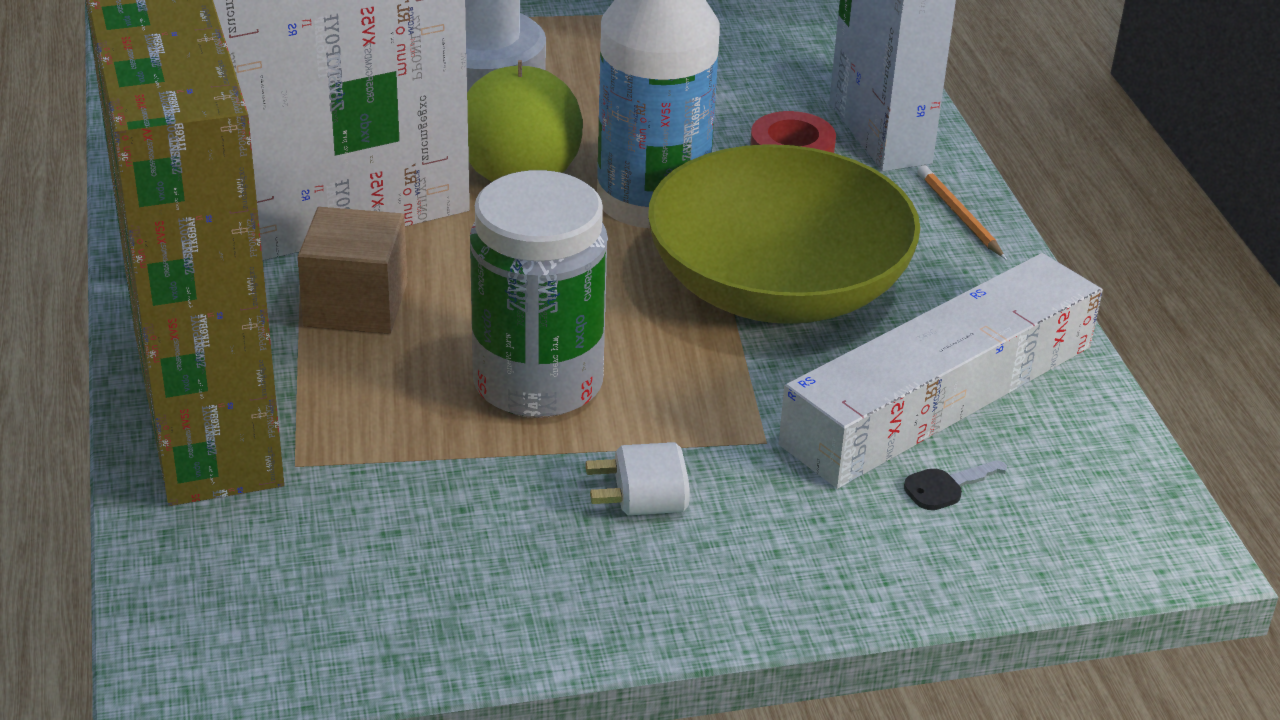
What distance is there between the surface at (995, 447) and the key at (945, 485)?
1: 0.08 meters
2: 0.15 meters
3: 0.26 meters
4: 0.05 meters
4: 0.05 meters
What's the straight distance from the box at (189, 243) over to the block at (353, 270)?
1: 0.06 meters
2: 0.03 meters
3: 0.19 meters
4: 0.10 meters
3: 0.19 meters
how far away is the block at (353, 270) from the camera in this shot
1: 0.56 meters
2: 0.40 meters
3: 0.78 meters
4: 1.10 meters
4: 1.10 meters
